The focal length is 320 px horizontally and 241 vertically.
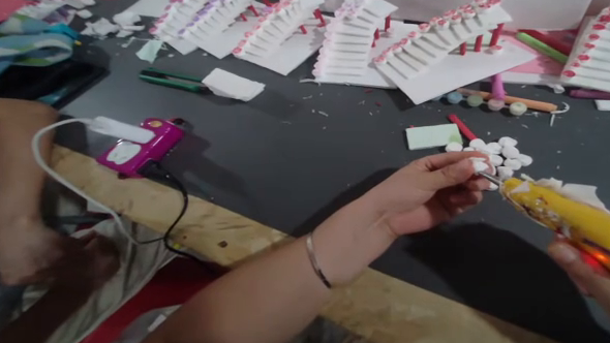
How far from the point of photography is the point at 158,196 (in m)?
0.463

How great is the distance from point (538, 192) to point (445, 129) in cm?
19.4

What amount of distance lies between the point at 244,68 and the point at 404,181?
38.0cm

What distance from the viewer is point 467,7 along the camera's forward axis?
35.4cm

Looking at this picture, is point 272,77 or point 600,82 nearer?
point 600,82

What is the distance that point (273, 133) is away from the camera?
454 mm

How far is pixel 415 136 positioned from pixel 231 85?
0.282 m

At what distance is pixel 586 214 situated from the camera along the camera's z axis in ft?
0.618

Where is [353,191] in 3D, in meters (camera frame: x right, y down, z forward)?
(0.058, 0.028, 0.386)

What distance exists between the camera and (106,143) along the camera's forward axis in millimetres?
534

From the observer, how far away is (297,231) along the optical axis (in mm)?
390

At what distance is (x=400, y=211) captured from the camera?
299 millimetres

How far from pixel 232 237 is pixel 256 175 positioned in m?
0.091

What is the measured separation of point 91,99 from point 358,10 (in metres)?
0.488

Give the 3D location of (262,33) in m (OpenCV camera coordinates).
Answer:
(-0.075, -0.311, 0.520)

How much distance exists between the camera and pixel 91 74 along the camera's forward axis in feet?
2.054

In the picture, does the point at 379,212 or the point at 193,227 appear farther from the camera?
the point at 193,227

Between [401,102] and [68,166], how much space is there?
0.491 metres

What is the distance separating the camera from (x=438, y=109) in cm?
39.5

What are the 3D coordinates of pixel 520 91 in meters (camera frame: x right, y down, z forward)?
(0.288, -0.136, 0.376)
